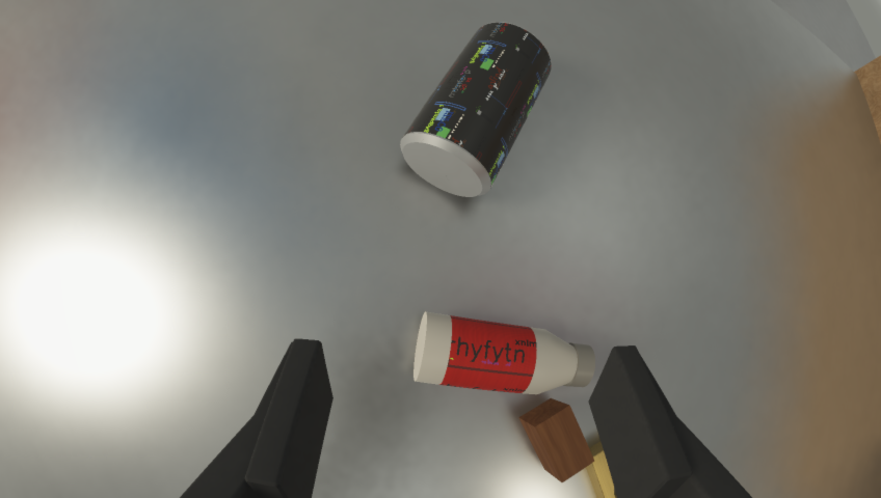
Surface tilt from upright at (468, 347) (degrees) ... 79°
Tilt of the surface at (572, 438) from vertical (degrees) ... 90°
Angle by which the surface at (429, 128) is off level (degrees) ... 33°
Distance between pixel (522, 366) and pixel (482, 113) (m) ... 0.15 m
